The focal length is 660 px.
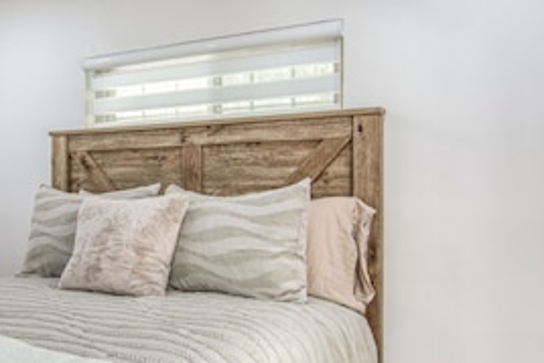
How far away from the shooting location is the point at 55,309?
2.06 metres

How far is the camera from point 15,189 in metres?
3.54

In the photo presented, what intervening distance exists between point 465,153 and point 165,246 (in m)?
1.16

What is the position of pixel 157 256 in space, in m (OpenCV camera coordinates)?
(-0.44, 0.28, 2.44)

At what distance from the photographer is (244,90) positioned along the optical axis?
3076mm

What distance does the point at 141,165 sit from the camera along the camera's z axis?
3.11 meters

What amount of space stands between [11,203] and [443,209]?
2.29 m

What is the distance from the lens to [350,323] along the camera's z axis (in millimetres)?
2414

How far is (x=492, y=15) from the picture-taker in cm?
261

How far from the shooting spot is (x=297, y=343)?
197cm

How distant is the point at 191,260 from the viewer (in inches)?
98.4

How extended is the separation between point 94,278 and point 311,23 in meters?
1.41

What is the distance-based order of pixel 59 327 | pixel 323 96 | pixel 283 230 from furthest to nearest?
1. pixel 323 96
2. pixel 283 230
3. pixel 59 327

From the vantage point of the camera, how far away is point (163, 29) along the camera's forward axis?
319 cm

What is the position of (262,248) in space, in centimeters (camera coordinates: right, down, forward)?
(-4, 24, 243)

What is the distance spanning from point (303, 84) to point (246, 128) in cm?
31

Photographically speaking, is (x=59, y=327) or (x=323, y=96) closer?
(x=59, y=327)

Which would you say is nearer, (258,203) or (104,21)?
(258,203)

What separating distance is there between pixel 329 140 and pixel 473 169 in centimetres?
53

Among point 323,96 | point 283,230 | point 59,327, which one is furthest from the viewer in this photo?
point 323,96

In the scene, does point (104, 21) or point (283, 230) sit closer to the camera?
point (283, 230)

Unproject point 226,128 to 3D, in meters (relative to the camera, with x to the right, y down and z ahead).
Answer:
(-0.21, -0.23, 2.95)

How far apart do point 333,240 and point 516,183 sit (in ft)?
2.13
